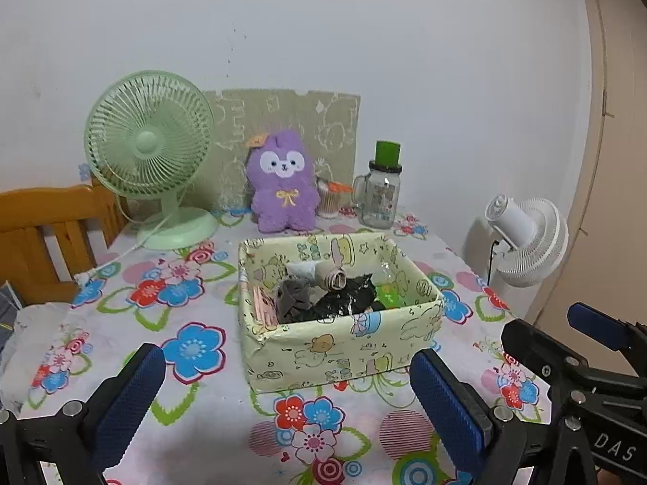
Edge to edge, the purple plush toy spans 12.4 centimeters.
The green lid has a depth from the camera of 54.5 centimeters.
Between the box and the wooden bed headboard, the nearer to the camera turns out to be the box.
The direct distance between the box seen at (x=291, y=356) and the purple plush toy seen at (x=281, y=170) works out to 41.7 centimeters.
